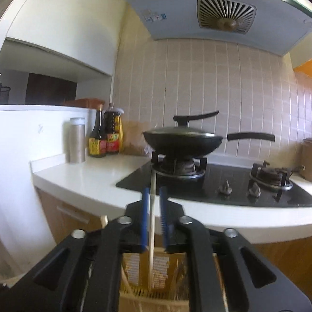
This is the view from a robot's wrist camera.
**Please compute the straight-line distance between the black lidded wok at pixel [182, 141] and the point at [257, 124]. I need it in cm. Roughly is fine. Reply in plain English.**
About 58 cm apart.

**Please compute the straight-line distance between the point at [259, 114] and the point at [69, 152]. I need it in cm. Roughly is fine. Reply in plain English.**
About 102 cm apart.

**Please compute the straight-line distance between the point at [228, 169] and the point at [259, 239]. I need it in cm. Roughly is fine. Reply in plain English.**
About 44 cm apart.

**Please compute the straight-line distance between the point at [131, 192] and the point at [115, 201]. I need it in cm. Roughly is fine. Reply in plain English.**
About 6 cm apart.

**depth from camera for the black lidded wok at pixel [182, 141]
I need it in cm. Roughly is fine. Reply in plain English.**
I'd say 44 cm.

